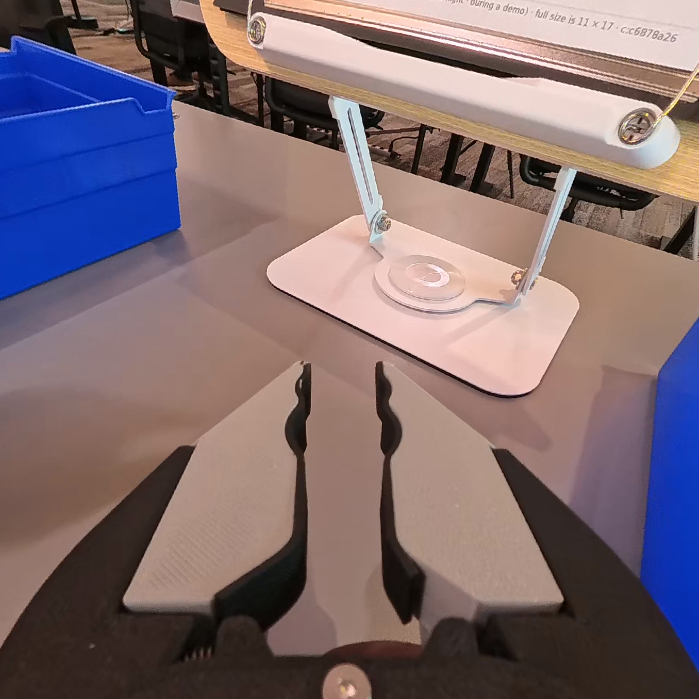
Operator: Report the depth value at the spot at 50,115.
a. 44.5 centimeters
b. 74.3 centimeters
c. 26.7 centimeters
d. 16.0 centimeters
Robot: c.
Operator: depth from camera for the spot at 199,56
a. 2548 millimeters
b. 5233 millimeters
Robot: a.
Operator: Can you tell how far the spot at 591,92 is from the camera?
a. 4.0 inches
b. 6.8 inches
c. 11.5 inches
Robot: b.
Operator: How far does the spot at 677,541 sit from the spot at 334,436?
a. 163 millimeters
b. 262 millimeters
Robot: a.
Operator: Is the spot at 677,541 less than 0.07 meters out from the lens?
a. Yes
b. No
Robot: b.
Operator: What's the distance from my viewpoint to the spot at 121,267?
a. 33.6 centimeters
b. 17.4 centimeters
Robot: a.
